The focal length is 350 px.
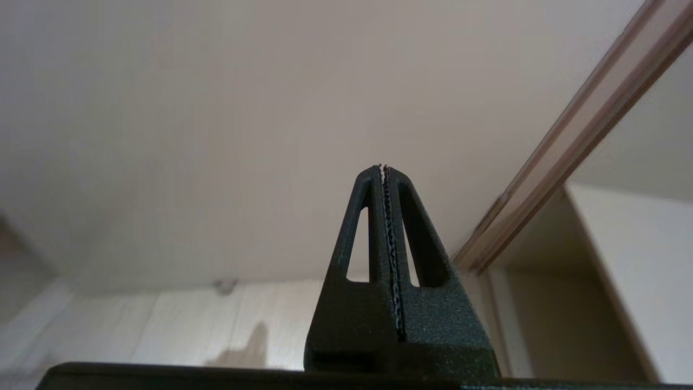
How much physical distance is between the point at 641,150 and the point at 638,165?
0.122 feet

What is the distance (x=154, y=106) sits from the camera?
0.43 m

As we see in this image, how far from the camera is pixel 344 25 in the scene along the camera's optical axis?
38.8 centimetres

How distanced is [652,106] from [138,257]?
2.985ft

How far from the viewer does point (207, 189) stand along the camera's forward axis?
56.7cm

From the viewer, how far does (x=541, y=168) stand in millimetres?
621

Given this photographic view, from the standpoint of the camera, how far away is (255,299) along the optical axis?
823mm

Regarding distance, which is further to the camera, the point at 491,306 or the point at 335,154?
the point at 491,306

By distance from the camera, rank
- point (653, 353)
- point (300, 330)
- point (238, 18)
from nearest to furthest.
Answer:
point (238, 18), point (653, 353), point (300, 330)

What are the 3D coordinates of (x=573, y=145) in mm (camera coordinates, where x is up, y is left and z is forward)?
(83, -370, 569)

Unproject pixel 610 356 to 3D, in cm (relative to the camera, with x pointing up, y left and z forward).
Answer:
(-38.4, -62.5, 82.1)

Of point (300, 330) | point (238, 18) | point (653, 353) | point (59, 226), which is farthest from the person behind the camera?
point (300, 330)

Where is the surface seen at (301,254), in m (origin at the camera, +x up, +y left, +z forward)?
(-0.132, 0.107, 0.780)

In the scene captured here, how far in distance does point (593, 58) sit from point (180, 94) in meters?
0.54

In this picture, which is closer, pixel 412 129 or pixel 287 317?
pixel 412 129

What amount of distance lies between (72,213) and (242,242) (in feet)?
0.93

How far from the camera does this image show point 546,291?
35.45 inches

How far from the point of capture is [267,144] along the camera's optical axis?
1.670 ft

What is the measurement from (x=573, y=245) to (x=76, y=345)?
1105 mm

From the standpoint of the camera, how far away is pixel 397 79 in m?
0.45

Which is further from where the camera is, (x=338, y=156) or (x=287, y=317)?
(x=287, y=317)

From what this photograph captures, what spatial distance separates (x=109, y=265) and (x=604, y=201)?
3.127ft

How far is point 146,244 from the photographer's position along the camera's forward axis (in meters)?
0.66
